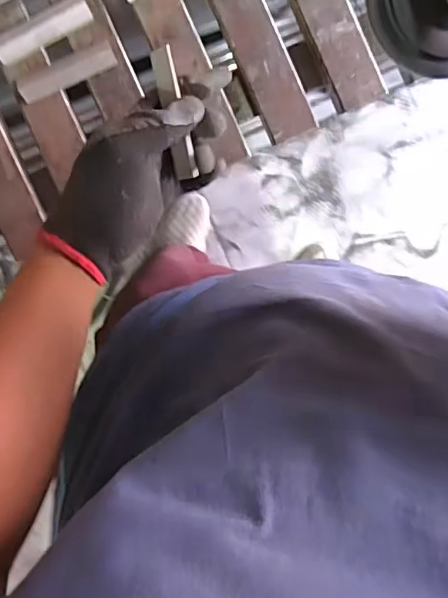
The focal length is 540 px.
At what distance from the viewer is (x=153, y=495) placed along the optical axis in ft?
0.95

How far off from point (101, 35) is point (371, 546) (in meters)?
0.49

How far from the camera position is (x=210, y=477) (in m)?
0.30

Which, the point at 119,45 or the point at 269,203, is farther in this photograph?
the point at 269,203

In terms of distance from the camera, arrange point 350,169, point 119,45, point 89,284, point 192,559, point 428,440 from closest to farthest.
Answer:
1. point 192,559
2. point 428,440
3. point 89,284
4. point 119,45
5. point 350,169

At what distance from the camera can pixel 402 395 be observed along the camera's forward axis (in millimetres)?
302

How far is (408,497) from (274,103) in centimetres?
39.1

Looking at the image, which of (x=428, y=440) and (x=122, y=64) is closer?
(x=428, y=440)

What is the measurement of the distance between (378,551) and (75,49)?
49.4 cm

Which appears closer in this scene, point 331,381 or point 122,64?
point 331,381

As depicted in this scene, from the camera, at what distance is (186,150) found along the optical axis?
1.344 ft

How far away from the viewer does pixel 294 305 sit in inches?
14.64

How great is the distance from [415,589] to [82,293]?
26.3cm

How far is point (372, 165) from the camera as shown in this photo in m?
1.42

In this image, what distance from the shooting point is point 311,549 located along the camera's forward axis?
0.870ft

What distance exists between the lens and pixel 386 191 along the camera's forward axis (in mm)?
1451

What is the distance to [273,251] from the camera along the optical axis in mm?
1455

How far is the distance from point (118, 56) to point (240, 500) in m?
0.43

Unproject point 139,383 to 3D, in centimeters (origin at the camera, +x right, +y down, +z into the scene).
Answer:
(-6.2, 5.8, 39.8)

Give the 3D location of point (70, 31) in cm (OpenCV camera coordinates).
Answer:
(-15.6, -27.3, 49.9)

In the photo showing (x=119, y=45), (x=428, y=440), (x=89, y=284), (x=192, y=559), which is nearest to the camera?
(x=192, y=559)

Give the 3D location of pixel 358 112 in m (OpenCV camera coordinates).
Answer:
(0.345, -0.489, 1.375)

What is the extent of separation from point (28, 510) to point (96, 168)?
244mm
